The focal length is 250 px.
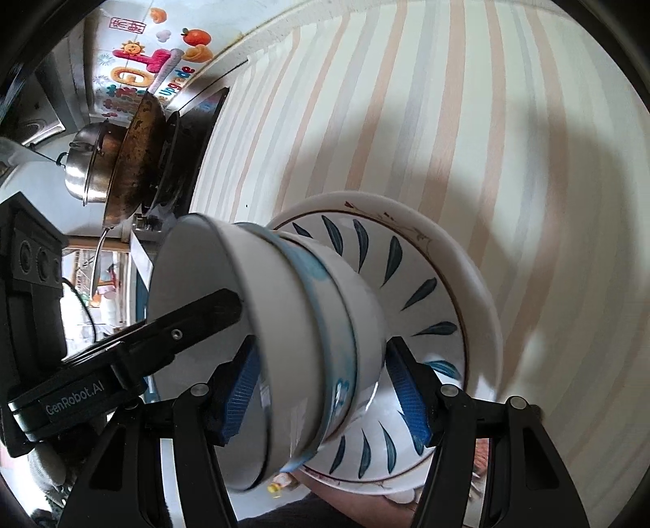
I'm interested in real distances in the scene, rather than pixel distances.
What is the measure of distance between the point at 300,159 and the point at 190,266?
0.153 m

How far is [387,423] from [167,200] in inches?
20.17

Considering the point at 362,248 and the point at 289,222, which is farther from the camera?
the point at 289,222

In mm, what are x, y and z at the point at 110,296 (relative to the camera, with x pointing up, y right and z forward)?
(-108, -1050, 903)

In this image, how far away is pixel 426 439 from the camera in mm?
64

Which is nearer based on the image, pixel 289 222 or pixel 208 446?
pixel 208 446

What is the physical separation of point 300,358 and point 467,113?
18.2 centimetres

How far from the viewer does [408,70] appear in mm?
149

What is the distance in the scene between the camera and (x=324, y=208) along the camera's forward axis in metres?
0.149

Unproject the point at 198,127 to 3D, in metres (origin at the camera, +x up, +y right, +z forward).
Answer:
(0.300, -0.256, 0.400)

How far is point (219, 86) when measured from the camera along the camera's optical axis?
0.376 meters

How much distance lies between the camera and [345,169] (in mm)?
189

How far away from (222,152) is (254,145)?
0.091 meters

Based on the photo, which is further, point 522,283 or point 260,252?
point 522,283

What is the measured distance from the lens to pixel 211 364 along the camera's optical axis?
5.60 inches

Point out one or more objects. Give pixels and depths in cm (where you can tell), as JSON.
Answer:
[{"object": "brown pan", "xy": [134, 154], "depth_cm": 28.9}, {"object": "steel pot", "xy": [87, 163]}]

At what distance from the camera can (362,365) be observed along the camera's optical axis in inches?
3.90

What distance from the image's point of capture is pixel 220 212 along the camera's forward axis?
310 mm
